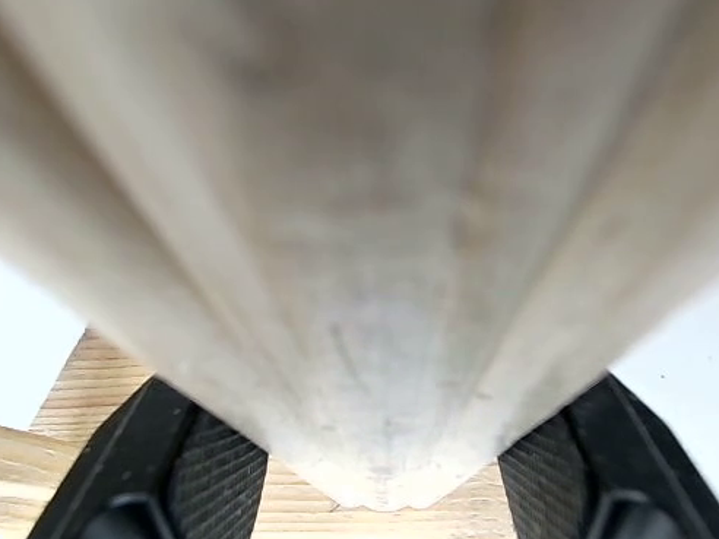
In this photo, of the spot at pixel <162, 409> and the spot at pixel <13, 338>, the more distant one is the spot at pixel <13, 338>.
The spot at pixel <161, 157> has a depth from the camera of 3.8 centimeters.
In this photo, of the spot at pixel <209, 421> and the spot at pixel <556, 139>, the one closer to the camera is the spot at pixel <556, 139>.
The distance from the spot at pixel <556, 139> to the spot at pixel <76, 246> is 4.6 centimeters.
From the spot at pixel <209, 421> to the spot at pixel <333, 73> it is 5.1 centimeters.
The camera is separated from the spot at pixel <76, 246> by 4.5 centimeters.
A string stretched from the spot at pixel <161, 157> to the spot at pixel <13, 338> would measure 33.2 centimeters.
